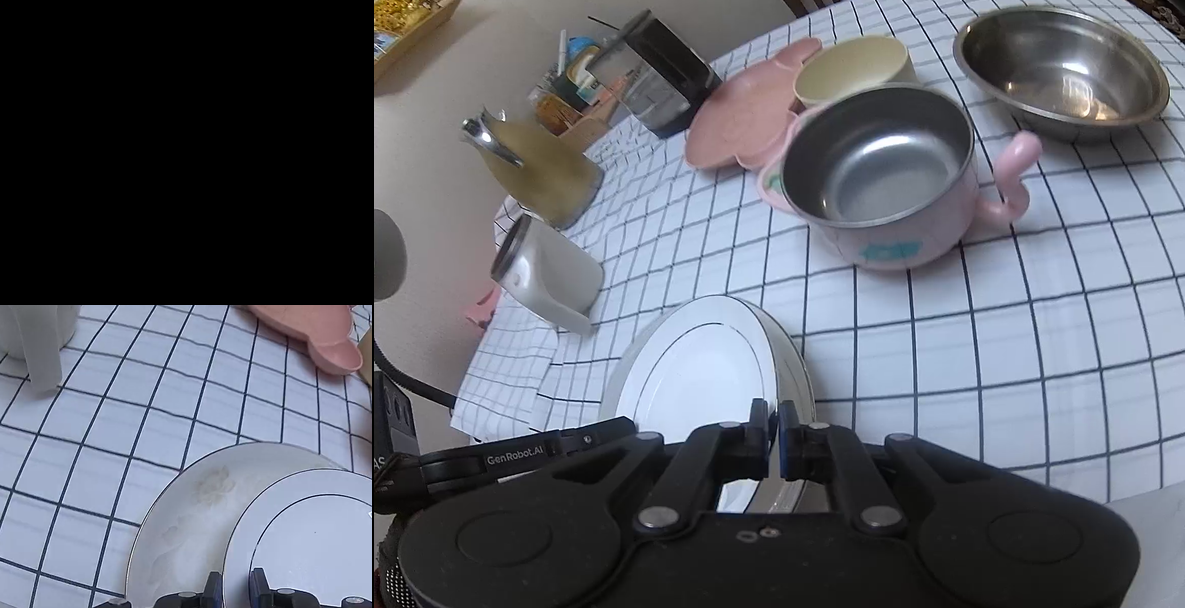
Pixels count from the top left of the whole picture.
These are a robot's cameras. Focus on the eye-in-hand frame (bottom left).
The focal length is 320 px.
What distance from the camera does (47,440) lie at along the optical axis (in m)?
0.223

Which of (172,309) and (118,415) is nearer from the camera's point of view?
(118,415)

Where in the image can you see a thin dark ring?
(329, 546)

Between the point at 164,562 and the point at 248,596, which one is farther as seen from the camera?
the point at 164,562

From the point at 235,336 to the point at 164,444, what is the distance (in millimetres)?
160

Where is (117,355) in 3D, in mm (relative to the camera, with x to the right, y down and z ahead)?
(-64, -92, 275)

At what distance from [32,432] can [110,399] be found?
2.67 inches

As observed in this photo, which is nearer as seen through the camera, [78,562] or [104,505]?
[78,562]

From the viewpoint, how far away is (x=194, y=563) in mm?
181

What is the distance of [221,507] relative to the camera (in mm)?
199

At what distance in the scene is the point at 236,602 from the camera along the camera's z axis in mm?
141

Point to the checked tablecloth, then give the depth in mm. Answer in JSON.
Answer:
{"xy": [70, 456], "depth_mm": 220}

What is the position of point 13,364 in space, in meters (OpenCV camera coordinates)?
(-0.160, -0.088, 0.251)

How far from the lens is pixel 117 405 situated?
24.8 cm

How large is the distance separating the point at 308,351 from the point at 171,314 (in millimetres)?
161

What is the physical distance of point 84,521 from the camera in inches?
7.84

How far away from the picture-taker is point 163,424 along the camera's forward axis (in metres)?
0.247

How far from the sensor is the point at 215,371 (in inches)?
11.30

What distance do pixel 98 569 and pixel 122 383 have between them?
0.150 meters
